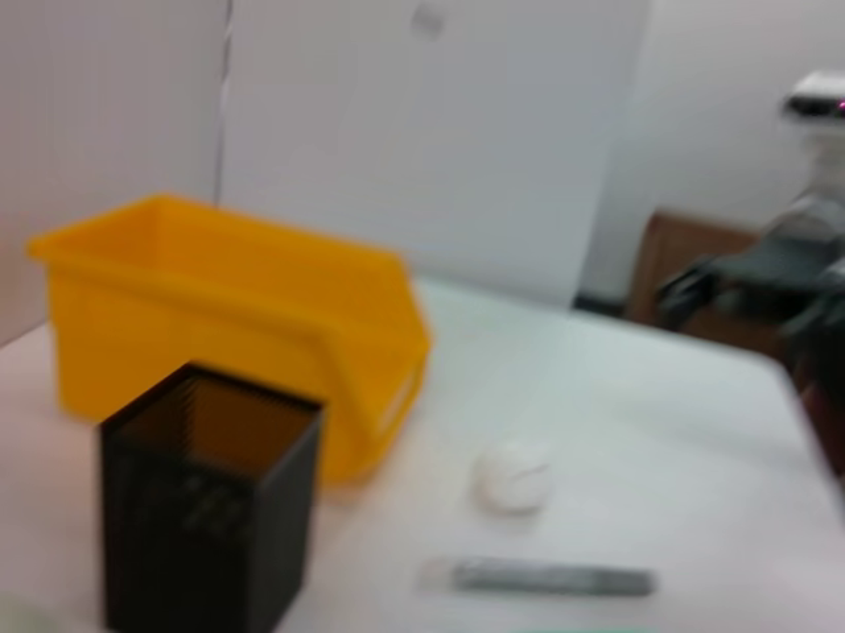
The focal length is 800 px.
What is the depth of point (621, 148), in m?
2.677
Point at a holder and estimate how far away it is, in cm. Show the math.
Pixel: (211, 513)
Opposite edges: (101, 498), (313, 498)
Apparent size = 313 - 101 = 212 px
True size ~ 9.1 cm
Depth = focal length * true size / apparent size = 800 * 9.1 / 212 = 34.3 cm
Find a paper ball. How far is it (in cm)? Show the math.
Pixel: (512, 479)
Opposite edges: (512, 442), (512, 513)
Apparent size = 513 - 442 = 71 px
True size ~ 4.2 cm
Depth = focal length * true size / apparent size = 800 * 4.2 / 71 = 47.3 cm
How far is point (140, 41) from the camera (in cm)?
65.4
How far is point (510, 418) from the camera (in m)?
0.602
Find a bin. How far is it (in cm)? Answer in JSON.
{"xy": [223, 317], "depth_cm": 43.9}
